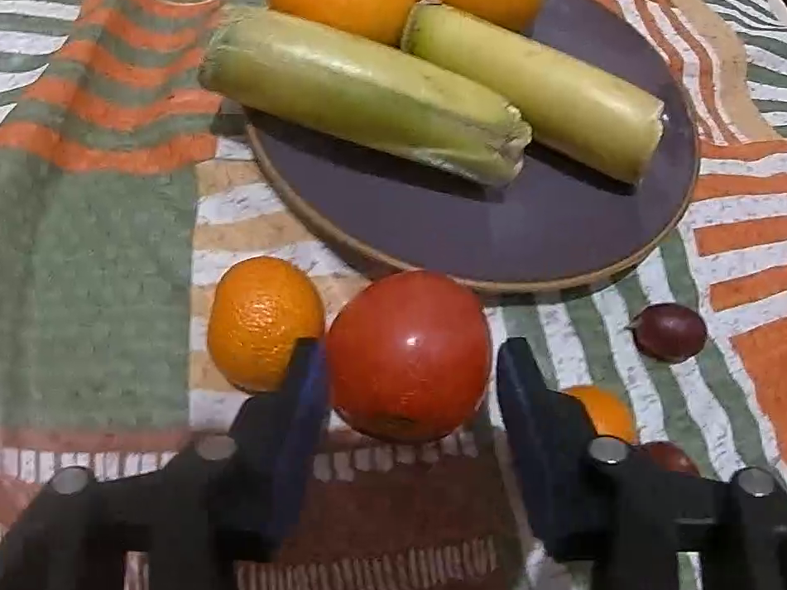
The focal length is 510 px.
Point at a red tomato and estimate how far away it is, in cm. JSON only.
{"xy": [411, 345], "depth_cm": 11.7}
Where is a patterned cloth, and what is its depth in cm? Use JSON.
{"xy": [25, 199], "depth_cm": 14.7}
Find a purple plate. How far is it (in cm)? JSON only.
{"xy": [563, 225], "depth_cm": 17.9}
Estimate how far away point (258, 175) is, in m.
0.18
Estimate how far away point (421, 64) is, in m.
0.17
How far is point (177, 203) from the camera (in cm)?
17.1
